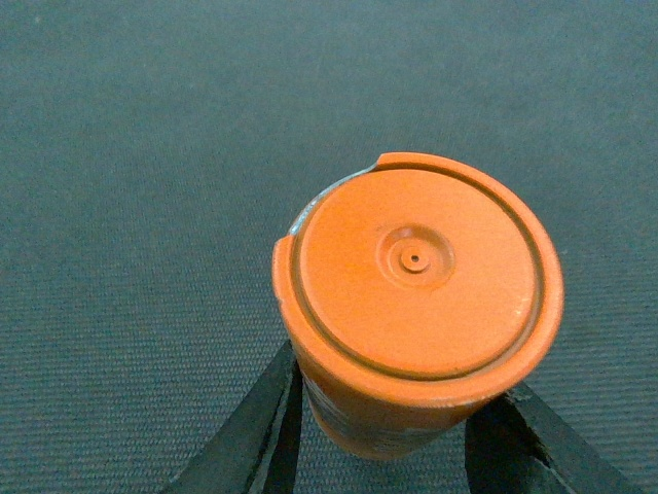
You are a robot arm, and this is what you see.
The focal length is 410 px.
Q: Distance of the orange cap seen at (416,273) from camera < 1 inch?
A: nope
Q: What's the depth to point (519,26)? Reply in plain English.
A: Roughly 12.7 inches.
Q: Would you say point (398,41) sits under 5 inches away from the camera?
A: nope
Q: depth of point (39,253)
Reply in plain English.
A: Around 7.9 inches.
Q: Compute the depth of point (242,132) in camera coordinates. Reply in plain English.
A: The depth is 9.9 inches.
Q: Length of the straight line joining point (398,41) and the orange cap seen at (416,273)? Reply in plain English.
A: Somewhere around 11.9 inches.
